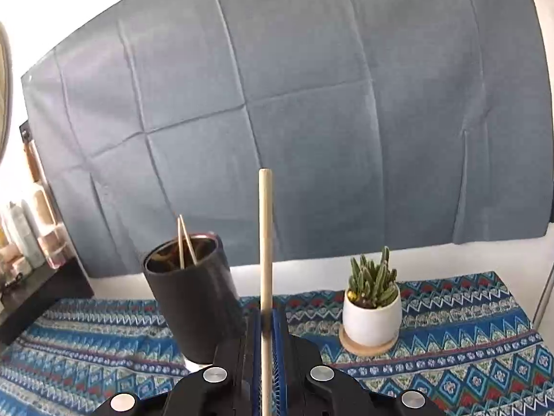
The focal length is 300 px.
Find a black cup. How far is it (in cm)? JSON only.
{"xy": [200, 308], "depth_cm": 34.3}
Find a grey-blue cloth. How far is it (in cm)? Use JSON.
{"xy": [375, 66], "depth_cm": 38.4}
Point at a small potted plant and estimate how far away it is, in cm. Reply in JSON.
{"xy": [372, 304], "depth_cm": 33.5}
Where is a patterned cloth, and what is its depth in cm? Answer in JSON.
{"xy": [468, 347], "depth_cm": 29.8}
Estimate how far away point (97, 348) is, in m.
0.469
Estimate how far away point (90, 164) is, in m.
0.588
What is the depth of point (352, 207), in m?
0.505
